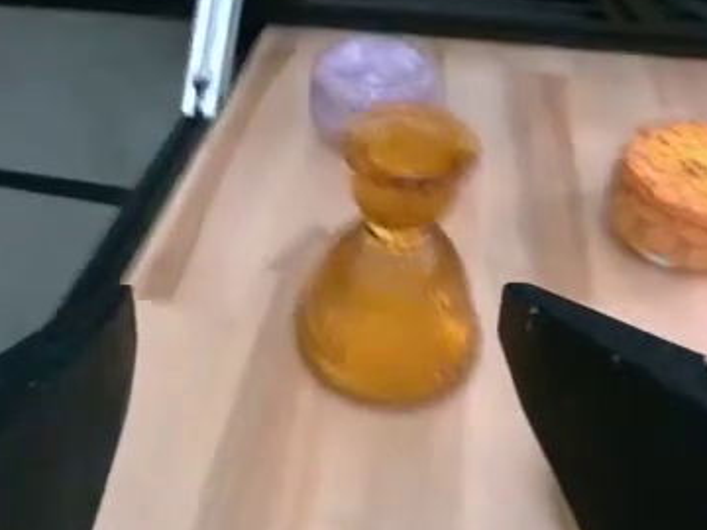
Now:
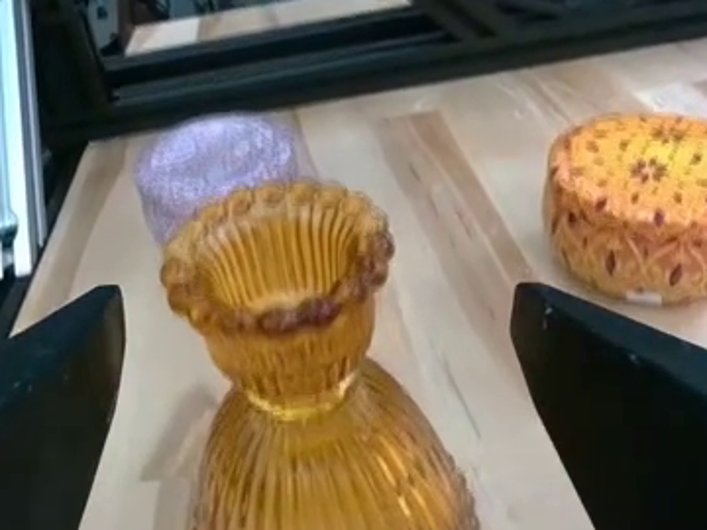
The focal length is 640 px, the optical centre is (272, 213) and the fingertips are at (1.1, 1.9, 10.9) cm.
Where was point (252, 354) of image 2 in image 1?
[378, 193]
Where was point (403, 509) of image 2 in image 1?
[438, 327]
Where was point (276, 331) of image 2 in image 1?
[399, 188]
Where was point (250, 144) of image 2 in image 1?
[402, 64]
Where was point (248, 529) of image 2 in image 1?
[342, 308]
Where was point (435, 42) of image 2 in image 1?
[582, 14]
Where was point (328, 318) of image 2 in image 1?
[430, 190]
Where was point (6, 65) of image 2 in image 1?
out of view
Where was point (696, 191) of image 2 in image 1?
out of view
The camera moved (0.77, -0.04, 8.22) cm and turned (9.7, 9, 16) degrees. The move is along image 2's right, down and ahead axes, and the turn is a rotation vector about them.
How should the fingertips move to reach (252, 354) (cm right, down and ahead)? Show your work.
Same point in image 1: (378, 193)
Lens distortion: small
Without the rotation = (378, 193) rotated by (-9.7, -9, -16) degrees = (283, 286)
Disparity in y = 286 - 354 = -68 px
Pixels from centre = 286 - 213 = 73 px
Depth = (focal length * move down - pixels from centre * move ahead) / disparity = (640 * (-0.04) - 73 * 8.22) / (-68) = (-25.6 - 600.06) / (-68) = -625.66 / (-68) = 9.2 cm
Right of the camera = (x - centre x) * depth / focal length = (252 - 272) * 9.2 / 640 = -0.3 cm
Down from the camera = (y - centre y) * depth / focal length = (354 - 213) * 9.2 / 640 = 2.0 cm
Offset = (right, down, depth) - fingertips = (-0.3, 2.0, 9.2) - (1.1, 1.9, 10.9) = (-1.4, 0.1, -1.7) cm
Between the fingers? yes
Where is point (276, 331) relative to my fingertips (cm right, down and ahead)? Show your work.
Same point in image 1: (399, 188)
Lens distortion: small
Without the rotation = (399, 188) rotated by (-9.7, -9, -16) degrees = (302, 275)
Disparity in y = 275 - 331 = -56 px
Pixels from centre = 275 - 213 = 62 px
Depth = (focal length * move down - pixels from centre * move ahead) / disparity = (640 * (-0.04) - 62 * 8.22) / (-56) = (-25.6 - 509.64) / (-56) = -535.24 / (-56) = 9.6 cm
Right of the camera = (x - centre x) * depth / focal length = (276 - 272) * 9.6 / 640 = 0.1 cm
Down from the camera = (y - centre y) * depth / focal length = (331 - 213) * 9.6 / 640 = 1.8 cm
Offset = (right, down, depth) - fingertips = (0.1, 1.8, 9.6) - (1.1, 1.9, 10.9) = (-1.0, -0.1, -1.3) cm
Between the fingers? yes
